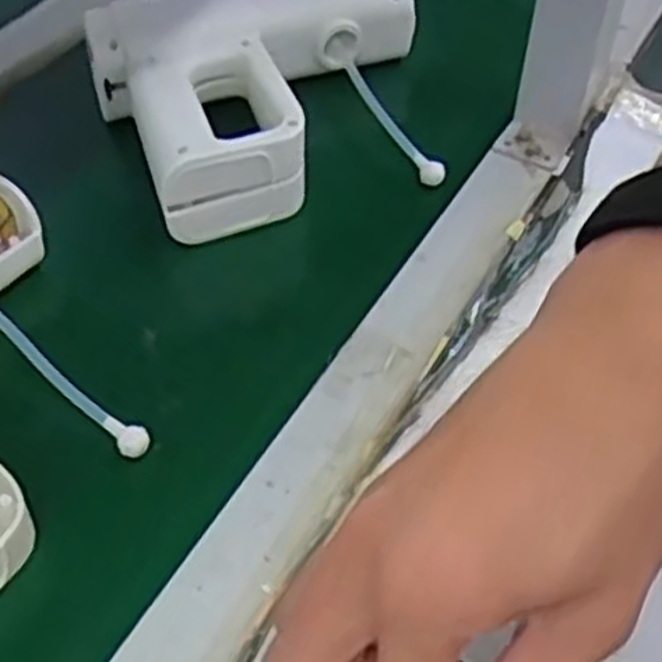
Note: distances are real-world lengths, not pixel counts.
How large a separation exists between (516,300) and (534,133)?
0.469ft

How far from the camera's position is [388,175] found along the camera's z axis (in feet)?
1.870

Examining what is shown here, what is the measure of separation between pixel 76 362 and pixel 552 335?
0.276 meters

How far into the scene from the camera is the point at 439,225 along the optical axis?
52.1 centimetres

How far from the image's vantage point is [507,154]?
0.567 meters

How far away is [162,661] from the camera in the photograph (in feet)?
1.153

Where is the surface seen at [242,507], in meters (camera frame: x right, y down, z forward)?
(-0.038, 0.075, 0.397)

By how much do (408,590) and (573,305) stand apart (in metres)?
0.089

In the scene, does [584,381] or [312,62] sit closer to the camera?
[584,381]

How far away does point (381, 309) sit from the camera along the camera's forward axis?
0.484 meters

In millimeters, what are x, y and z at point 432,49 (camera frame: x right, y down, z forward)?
(69, -192, 643)

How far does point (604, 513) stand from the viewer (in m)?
0.227

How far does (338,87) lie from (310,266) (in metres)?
0.125

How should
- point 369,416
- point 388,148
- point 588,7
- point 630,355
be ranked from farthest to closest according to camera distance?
point 388,148, point 588,7, point 369,416, point 630,355

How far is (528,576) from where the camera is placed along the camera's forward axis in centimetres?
22.4

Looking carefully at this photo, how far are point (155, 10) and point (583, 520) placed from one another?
18.05 inches

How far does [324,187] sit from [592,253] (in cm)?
33.4

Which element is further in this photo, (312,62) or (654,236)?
(312,62)

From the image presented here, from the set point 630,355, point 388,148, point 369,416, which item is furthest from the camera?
point 388,148

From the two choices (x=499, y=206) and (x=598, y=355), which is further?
(x=499, y=206)

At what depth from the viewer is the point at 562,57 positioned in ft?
1.780

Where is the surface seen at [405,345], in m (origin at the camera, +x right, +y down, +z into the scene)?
(0.037, 0.007, 0.467)

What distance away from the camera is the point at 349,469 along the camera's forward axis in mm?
414
